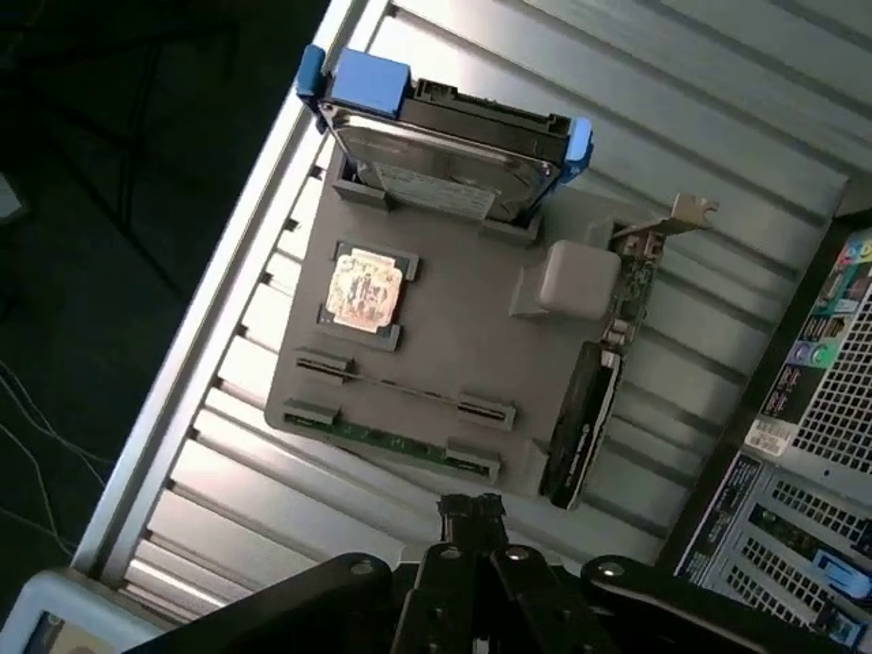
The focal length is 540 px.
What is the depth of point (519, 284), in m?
0.355
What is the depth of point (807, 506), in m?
0.303
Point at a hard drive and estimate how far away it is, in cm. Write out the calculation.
Location: (446, 150)
Opposite edges: (306, 104), (563, 182)
Size in pixels = sqrt((563 - 306)**2 + (182 - 104)**2) = 269 px
Actual size ~ 11.1 cm
Distance from the camera = focal length * actual size / size in pixels = 540 * 11.1 / 269 = 22.3 cm
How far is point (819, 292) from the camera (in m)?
0.345
